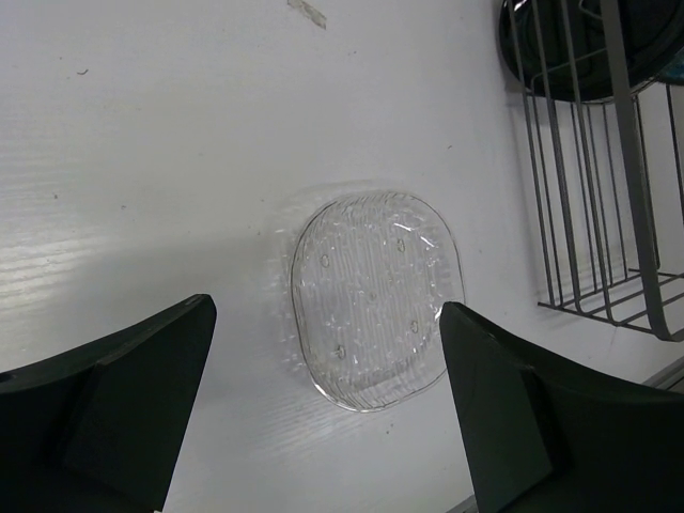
more remote of the table near <159, 160> and the spot at pixel <633, 377> - The spot at pixel <633, 377>
the spot at pixel <168, 79> depth (from camera) - 23.4 cm
farther object (the spot at pixel <470, 345> | the spot at pixel <504, 422>) - The spot at pixel <470, 345>
depth to the spot at pixel <386, 203> - 30.7 cm
Euclidean distance the table near <159, 160> to the spot at pixel <168, 79> - 4.7 cm
spatial distance the spot at pixel <470, 345> to the spot at pixel <633, 377> - 48.4 cm
